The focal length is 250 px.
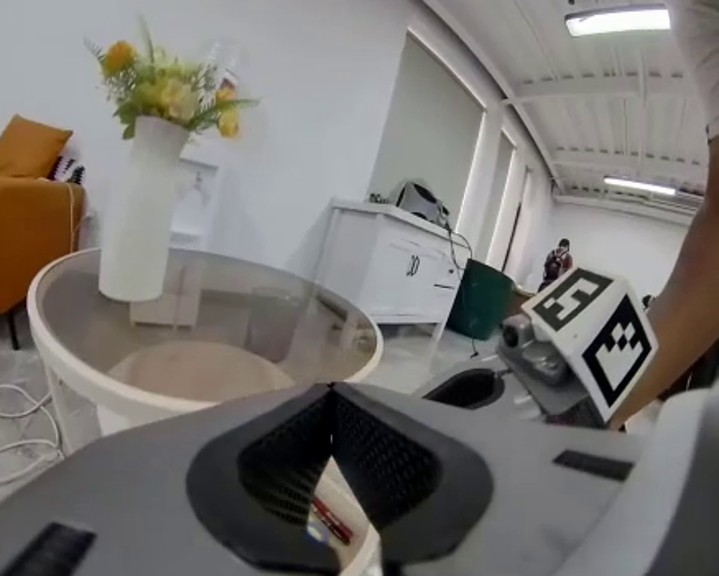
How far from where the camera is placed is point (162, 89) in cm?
18.2

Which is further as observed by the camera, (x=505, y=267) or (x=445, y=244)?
(x=505, y=267)

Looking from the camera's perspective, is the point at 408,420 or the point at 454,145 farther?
the point at 454,145

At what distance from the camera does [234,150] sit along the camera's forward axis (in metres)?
1.11

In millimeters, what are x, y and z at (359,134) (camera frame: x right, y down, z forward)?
(22, -1069, 1537)

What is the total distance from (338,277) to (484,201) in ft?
7.17

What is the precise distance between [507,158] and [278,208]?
335.9 centimetres

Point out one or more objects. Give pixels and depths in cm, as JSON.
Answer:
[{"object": "white cabinet", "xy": [392, 269], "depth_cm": 142.8}, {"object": "dark green bin", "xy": [479, 300], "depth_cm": 212.0}]

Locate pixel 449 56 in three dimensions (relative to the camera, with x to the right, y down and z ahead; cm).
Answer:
(97.9, -222.6, 180.0)

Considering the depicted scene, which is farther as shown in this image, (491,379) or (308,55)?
(308,55)

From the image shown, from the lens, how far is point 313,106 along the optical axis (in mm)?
1276

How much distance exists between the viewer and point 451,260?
1743 millimetres

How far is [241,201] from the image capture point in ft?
4.05

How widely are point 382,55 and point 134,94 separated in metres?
2.02

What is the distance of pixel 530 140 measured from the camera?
3.06m

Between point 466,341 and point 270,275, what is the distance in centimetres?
200.4

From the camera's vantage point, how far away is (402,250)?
55.79 inches

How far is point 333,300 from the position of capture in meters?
0.65
